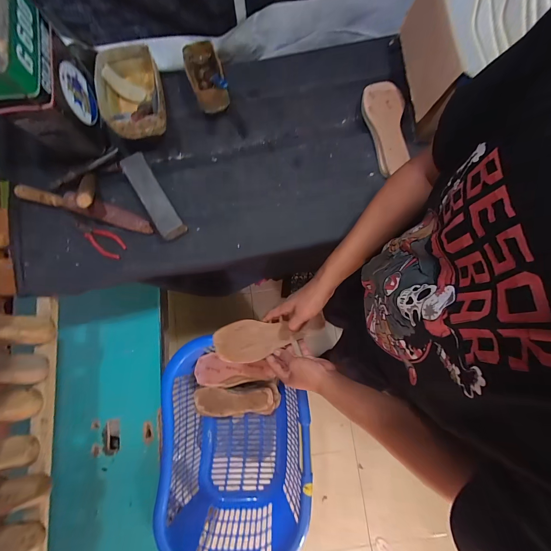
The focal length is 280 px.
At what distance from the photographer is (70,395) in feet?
2.575

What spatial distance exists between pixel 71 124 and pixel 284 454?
105.9cm

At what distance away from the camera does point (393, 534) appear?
1275 millimetres

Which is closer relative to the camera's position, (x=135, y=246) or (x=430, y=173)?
(x=430, y=173)

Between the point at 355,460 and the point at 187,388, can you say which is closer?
the point at 187,388

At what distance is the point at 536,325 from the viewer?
18.4 cm

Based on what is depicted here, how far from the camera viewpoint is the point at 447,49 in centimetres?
54.6

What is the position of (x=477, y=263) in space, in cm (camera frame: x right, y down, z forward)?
(17.7, -1.1, 24.6)

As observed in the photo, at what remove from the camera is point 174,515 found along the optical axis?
826mm

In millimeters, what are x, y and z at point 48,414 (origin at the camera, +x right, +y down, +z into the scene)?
(-471, 288, 581)

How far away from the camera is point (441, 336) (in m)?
0.274

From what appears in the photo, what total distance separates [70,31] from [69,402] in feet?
3.028

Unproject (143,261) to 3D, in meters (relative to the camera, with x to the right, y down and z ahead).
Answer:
(-0.273, -0.029, 0.581)

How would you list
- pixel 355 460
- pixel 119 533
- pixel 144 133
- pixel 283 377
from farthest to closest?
1. pixel 355 460
2. pixel 119 533
3. pixel 144 133
4. pixel 283 377

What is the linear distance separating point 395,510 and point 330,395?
1.309 metres

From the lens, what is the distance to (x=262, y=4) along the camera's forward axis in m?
0.703

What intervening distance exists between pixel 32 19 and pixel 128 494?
1072 mm

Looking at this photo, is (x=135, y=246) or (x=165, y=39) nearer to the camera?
(x=135, y=246)

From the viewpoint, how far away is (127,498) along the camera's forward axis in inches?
30.82

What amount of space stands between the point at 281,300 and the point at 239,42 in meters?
1.072

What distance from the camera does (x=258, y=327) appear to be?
587 millimetres

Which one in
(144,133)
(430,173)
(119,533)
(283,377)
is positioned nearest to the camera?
(430,173)

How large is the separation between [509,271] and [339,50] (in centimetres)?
68.6
